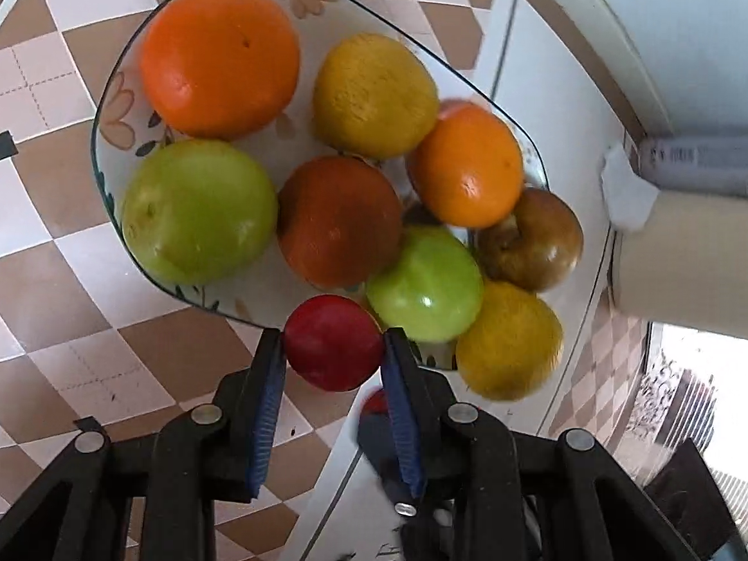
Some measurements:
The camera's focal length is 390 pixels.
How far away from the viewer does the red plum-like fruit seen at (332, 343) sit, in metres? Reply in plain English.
The red plum-like fruit seen at (332, 343) has a depth from the camera of 0.113 metres.

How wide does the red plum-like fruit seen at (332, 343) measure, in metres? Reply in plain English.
Side to side, the width of the red plum-like fruit seen at (332, 343) is about 0.029 metres.

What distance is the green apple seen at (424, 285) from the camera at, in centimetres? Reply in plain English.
The camera sees the green apple seen at (424, 285) at a depth of 17.1 centimetres.

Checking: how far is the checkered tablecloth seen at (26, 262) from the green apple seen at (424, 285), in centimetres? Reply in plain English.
Between the checkered tablecloth seen at (26, 262) and the green apple seen at (424, 285), the distance is 18.6 centimetres.

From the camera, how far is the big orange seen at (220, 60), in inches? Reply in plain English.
The big orange seen at (220, 60) has a depth from the camera of 4.7 inches.

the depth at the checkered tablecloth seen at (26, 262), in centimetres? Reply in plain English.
The estimated depth of the checkered tablecloth seen at (26, 262) from the camera is 14.3 centimetres.

